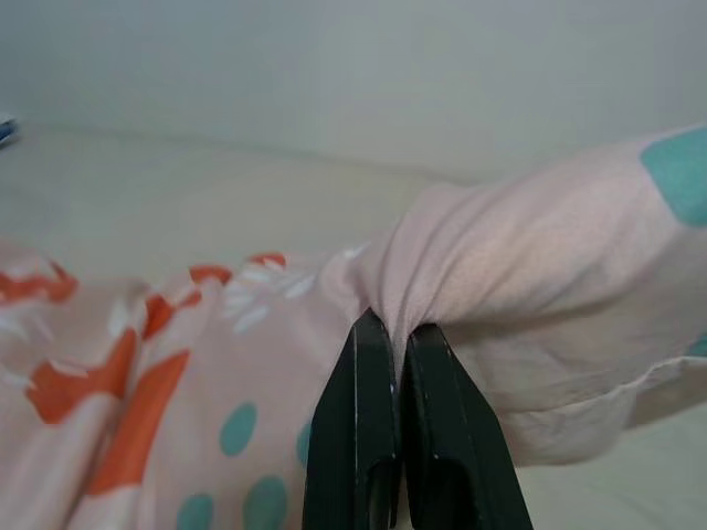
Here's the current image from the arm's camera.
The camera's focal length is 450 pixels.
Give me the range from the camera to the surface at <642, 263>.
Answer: about 0.106 metres
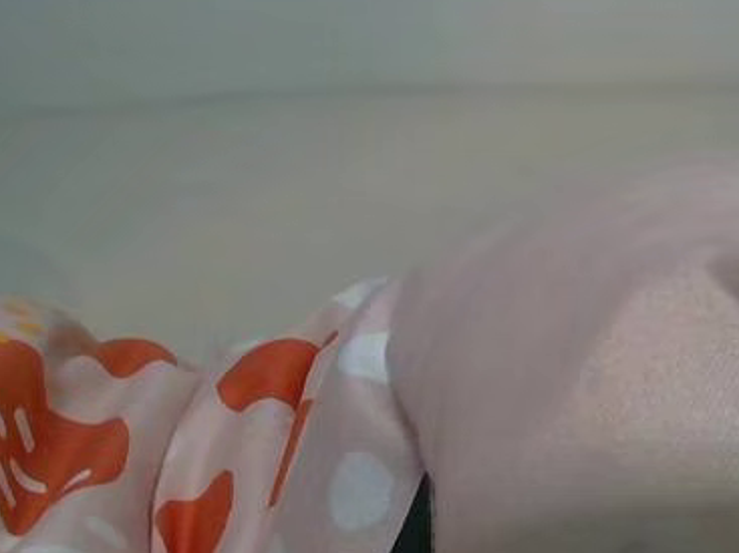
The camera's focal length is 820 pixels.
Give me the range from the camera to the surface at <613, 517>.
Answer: about 0.069 metres
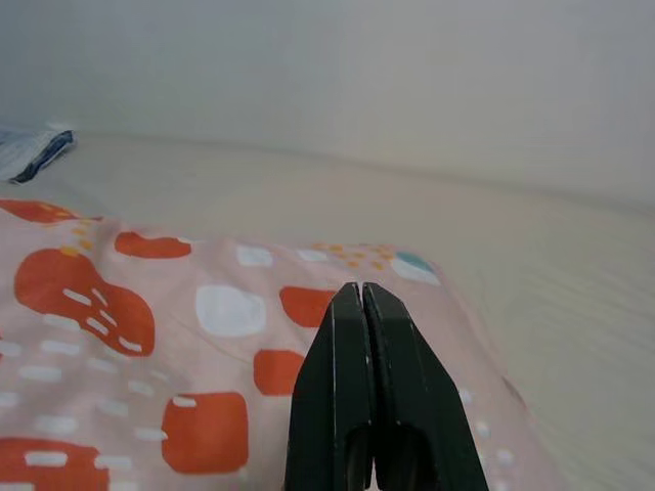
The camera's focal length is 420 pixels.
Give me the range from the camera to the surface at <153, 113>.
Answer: about 0.845 metres
